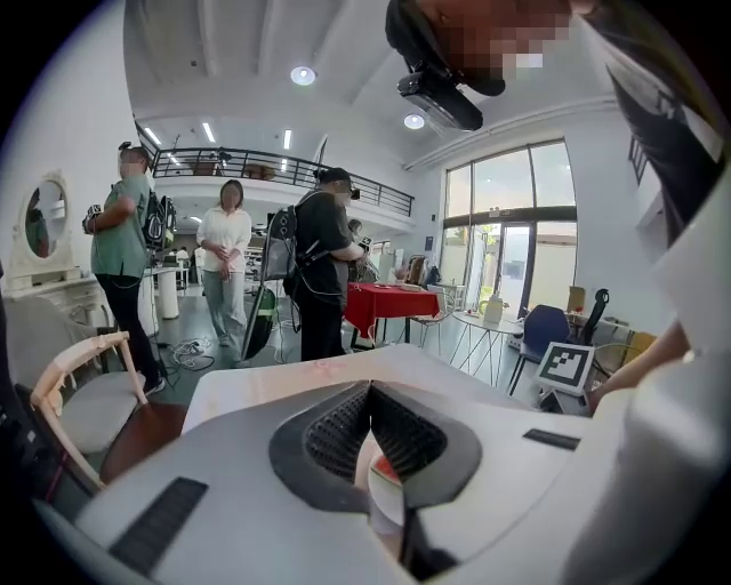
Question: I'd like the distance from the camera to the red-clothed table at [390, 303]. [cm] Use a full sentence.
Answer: In this image, the depth of the red-clothed table at [390, 303] is roughly 132 centimeters.

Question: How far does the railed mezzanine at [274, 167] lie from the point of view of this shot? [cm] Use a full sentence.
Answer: The railed mezzanine at [274, 167] lies at roughly 359 centimeters from the camera.

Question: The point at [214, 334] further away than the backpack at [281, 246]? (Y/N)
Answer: Y

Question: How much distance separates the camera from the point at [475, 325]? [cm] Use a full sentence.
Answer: Seen from the camera, the point at [475, 325] lies at a depth of 91 centimeters.

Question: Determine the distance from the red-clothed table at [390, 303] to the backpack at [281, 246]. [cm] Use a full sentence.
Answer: The backpack at [281, 246] lies at a distance from the red-clothed table at [390, 303] of about 86 centimeters.

